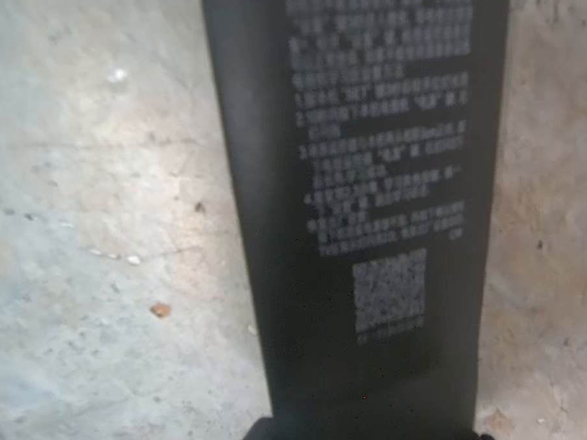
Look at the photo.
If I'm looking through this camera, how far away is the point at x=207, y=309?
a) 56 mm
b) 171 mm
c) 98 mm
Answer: c
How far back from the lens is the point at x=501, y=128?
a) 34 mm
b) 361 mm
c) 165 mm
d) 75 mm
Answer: d
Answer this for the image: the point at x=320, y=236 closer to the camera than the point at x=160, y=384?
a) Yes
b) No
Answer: a
